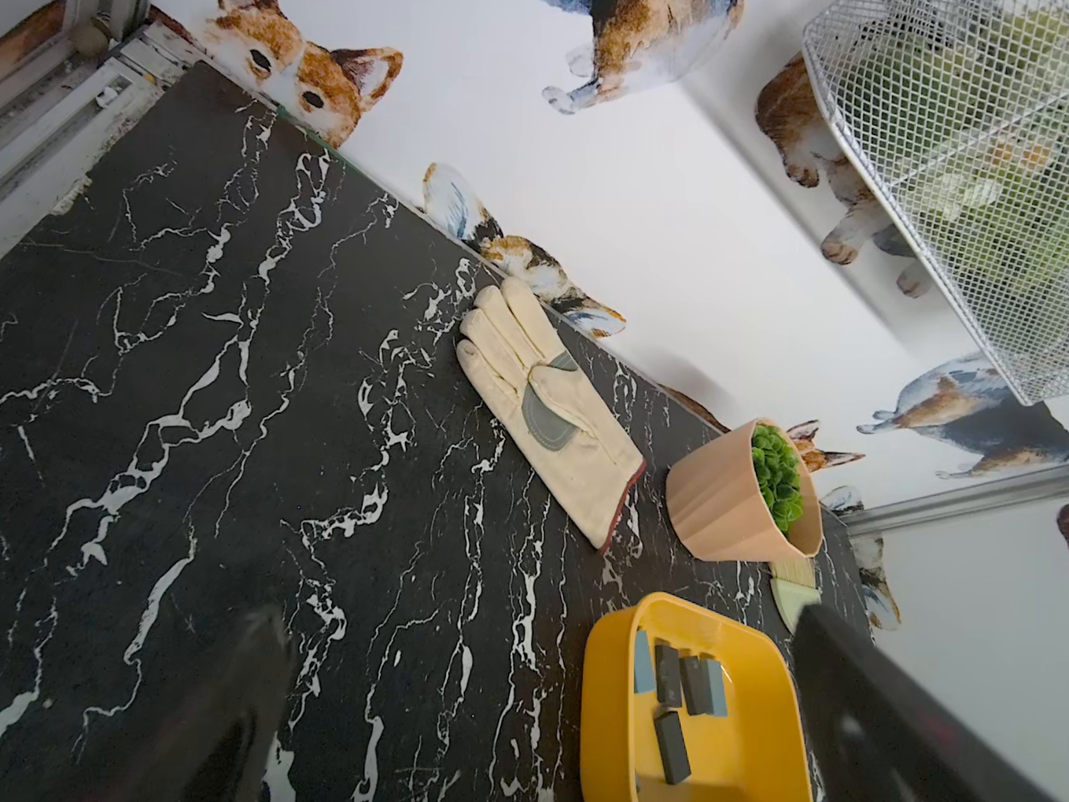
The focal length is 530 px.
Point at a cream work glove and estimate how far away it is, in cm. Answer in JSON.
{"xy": [539, 393], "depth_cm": 51.0}
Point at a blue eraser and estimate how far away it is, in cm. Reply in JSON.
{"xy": [712, 666], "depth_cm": 52.5}
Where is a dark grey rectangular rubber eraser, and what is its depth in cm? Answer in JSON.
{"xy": [669, 685], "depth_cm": 47.6}
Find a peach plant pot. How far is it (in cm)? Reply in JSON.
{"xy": [716, 508], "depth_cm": 52.4}
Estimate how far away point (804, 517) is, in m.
0.563
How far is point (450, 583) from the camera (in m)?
0.388
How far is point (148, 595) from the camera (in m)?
0.273
